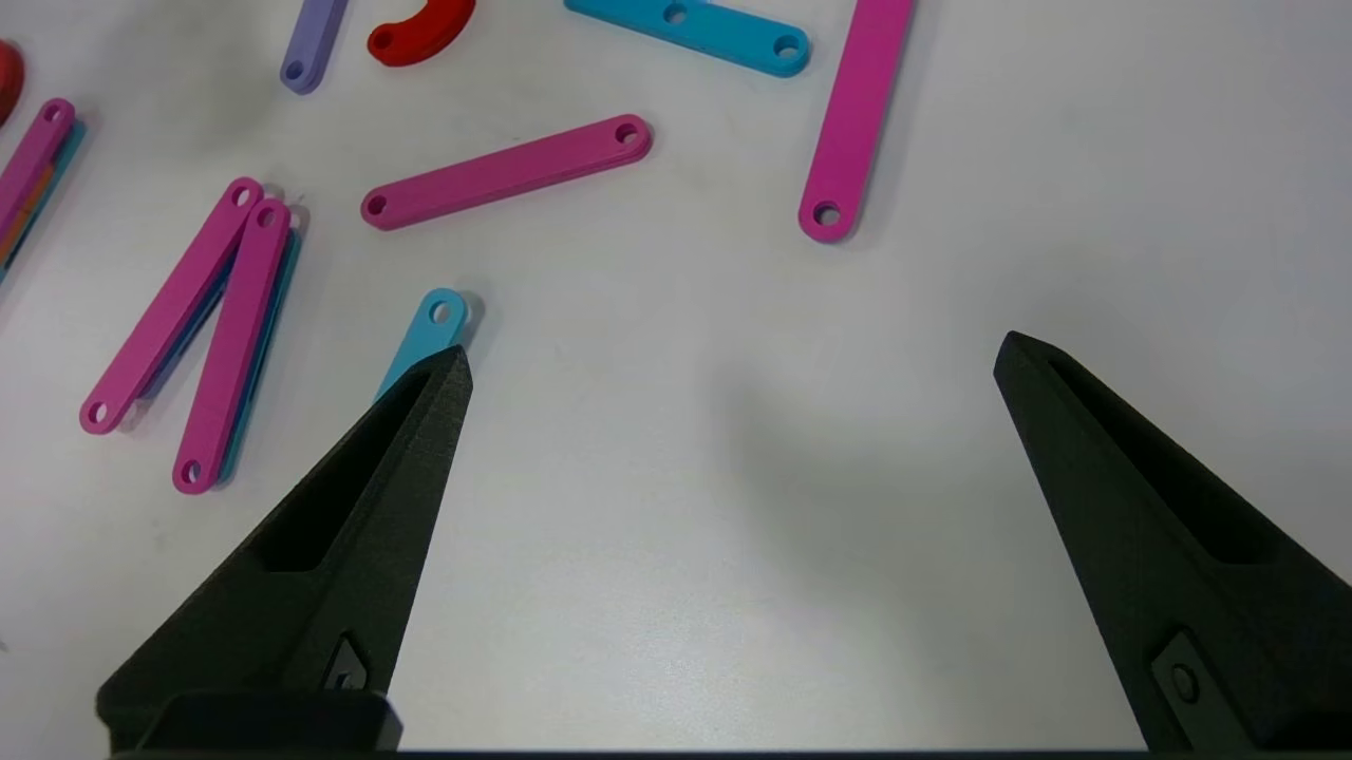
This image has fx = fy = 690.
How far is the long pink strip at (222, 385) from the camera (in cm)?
29.1
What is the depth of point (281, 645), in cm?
7.1
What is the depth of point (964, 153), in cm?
24.7
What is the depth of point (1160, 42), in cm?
24.0
